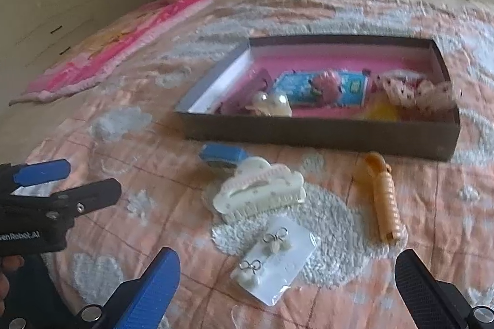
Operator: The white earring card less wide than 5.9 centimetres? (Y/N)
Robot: Y
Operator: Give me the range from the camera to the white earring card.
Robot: about 19.6 centimetres
